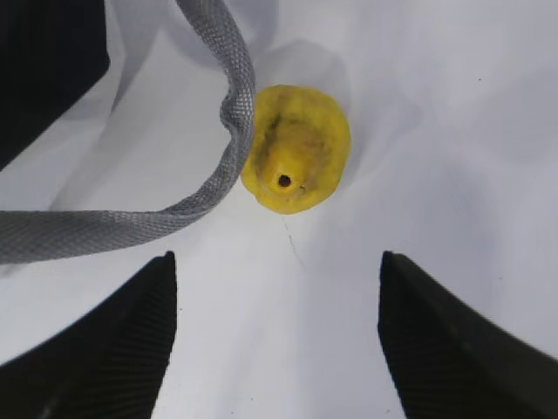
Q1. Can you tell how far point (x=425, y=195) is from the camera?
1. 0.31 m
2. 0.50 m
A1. 1. 0.31 m

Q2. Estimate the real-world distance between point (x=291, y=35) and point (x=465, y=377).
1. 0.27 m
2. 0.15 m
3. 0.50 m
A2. 1. 0.27 m

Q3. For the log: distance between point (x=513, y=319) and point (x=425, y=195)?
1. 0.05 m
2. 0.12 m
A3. 2. 0.12 m

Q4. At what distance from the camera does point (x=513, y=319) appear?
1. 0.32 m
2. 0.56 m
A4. 1. 0.32 m

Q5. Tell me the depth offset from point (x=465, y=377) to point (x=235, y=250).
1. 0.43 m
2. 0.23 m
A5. 2. 0.23 m

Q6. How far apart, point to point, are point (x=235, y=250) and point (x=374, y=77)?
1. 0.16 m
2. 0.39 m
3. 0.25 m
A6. 1. 0.16 m

